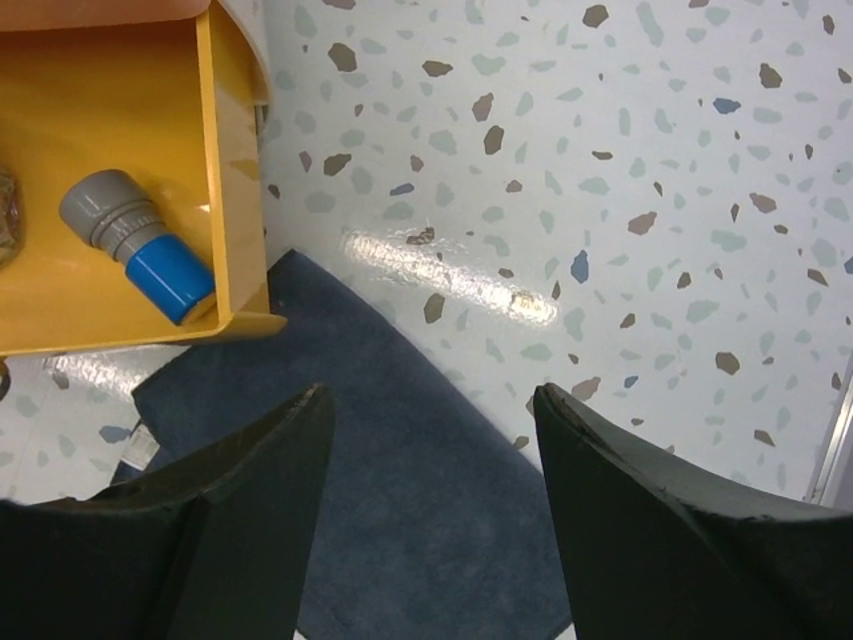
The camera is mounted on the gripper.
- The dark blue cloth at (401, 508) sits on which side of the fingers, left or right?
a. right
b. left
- b
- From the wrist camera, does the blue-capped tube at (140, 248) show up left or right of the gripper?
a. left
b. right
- a
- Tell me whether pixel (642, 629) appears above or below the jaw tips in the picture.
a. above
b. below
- b
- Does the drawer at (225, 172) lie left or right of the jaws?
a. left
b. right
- a
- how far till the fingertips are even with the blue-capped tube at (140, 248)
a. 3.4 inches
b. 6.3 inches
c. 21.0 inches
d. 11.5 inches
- a
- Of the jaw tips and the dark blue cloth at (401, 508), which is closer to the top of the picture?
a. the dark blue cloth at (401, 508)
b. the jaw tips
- b
